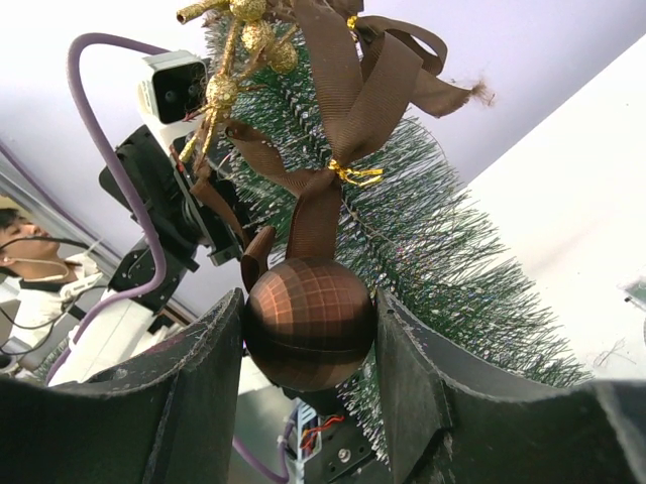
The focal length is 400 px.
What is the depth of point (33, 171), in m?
0.654
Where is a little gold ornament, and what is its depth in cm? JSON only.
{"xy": [258, 34], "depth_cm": 15.5}
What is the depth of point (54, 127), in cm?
62.6
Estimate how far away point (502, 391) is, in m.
0.063
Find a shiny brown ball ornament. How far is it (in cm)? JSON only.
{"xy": [310, 315], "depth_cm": 12.2}
